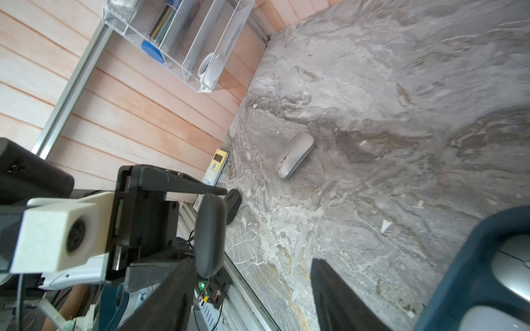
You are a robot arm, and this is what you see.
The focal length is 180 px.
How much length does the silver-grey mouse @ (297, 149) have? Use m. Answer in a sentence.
The true length of the silver-grey mouse @ (297, 149), not its pixel size, is 0.109 meters.
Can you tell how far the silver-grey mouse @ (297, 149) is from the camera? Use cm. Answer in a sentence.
The distance from the camera to the silver-grey mouse @ (297, 149) is 40.1 centimeters.
